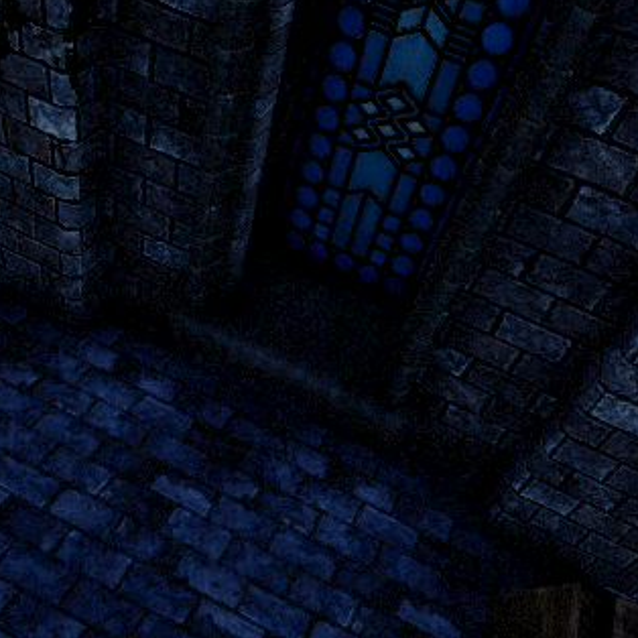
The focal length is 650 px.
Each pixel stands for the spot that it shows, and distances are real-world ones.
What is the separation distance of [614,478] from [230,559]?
2.02 meters

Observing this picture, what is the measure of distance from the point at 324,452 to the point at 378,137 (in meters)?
1.89

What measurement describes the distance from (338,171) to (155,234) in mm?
1148

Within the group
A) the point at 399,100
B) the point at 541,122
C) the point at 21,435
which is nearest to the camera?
the point at 541,122

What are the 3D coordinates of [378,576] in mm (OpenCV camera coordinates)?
(330, 1416, 3505)

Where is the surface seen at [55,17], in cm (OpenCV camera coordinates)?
(-117, -133, 295)

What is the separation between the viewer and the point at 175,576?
3252 millimetres

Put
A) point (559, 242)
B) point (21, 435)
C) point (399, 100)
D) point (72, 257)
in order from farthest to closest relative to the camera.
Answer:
point (72, 257), point (21, 435), point (399, 100), point (559, 242)

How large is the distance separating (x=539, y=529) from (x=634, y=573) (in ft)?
1.86

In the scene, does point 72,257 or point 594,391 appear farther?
point 72,257

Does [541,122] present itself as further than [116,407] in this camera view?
No

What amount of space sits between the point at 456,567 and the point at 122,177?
2.92 metres

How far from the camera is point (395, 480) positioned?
157 inches

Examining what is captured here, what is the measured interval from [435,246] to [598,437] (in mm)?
1345

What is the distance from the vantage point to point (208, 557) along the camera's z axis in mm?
3360

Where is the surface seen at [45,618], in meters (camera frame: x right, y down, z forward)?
(-1.27, 1.40, 2.97)

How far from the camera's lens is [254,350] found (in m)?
3.73

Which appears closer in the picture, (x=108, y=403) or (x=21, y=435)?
(x=21, y=435)

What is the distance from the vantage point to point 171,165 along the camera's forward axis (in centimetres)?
355

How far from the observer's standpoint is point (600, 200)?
2779mm

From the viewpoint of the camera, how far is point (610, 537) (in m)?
3.51

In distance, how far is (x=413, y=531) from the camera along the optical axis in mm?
3755

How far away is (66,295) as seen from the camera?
13.5 feet
